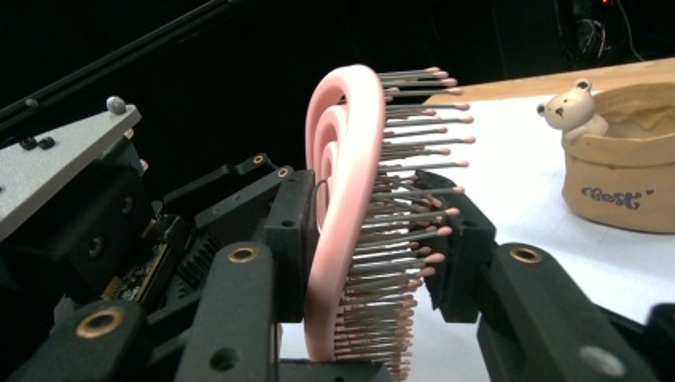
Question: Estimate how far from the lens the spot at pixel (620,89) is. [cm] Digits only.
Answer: 23.5

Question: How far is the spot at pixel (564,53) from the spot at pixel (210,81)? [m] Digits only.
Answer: 1.471

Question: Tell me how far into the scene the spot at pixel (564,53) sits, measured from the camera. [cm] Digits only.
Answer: 149.7

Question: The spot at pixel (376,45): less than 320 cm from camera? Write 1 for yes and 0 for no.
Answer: 1

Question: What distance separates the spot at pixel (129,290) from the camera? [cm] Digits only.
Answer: 12.6

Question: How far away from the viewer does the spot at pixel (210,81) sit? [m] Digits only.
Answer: 1.082

